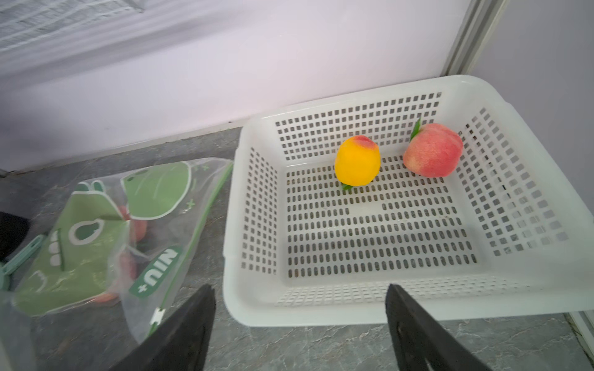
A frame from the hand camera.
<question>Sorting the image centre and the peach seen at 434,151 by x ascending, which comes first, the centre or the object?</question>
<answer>The centre</answer>
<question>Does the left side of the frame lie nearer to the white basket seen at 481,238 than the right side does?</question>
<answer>No</answer>
